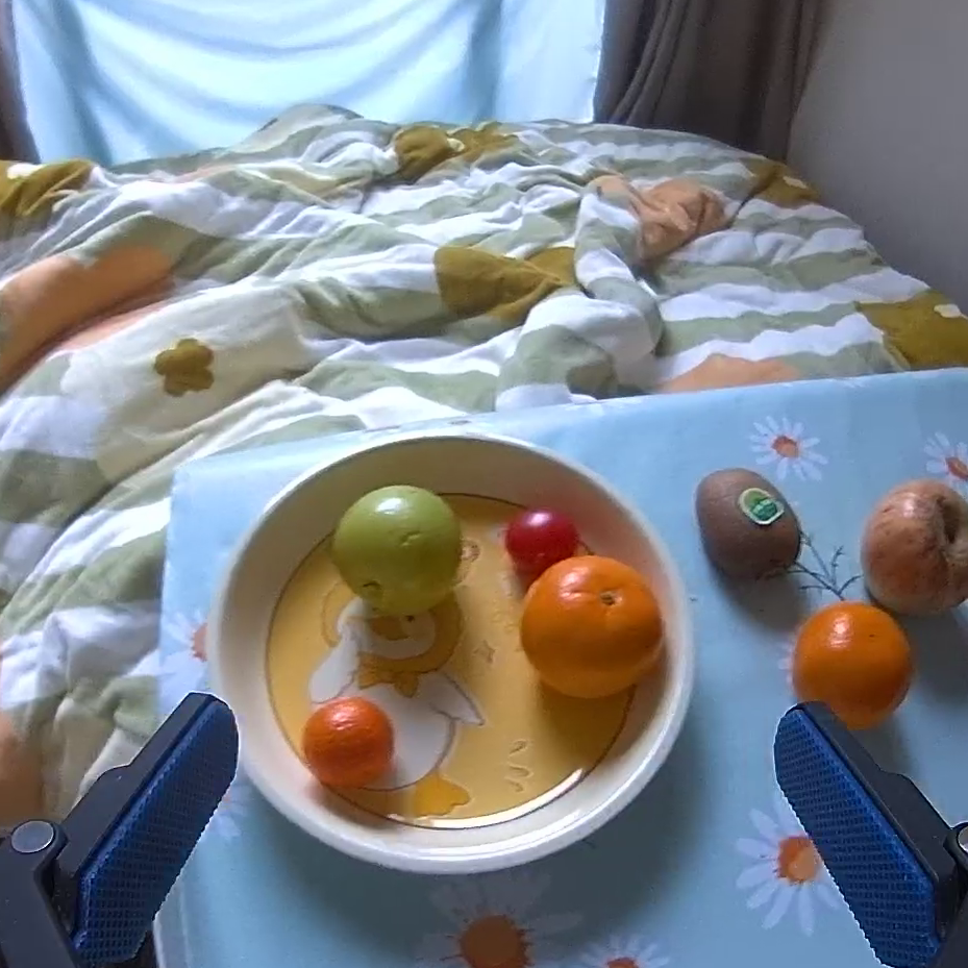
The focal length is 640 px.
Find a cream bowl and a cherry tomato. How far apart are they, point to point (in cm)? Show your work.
Cream bowl: at (661, 548), depth ≈ 27.7 cm
Cherry tomato: at (541, 538), depth ≈ 28.4 cm
Gap in the image plane ≈ 5.3 cm
Depth gap = 28.4 − 27.7 = 0.7 cm
Total distance = √(gap in the image plane² + depth gap²) = √(5.3² + 0.7²) = 5.3 cm
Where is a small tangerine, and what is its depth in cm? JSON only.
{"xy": [350, 741], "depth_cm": 21.7}
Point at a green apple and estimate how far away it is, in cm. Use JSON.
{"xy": [400, 548], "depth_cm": 24.8}
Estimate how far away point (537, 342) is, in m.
0.573
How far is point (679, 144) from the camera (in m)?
1.110
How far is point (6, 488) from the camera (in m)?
0.494
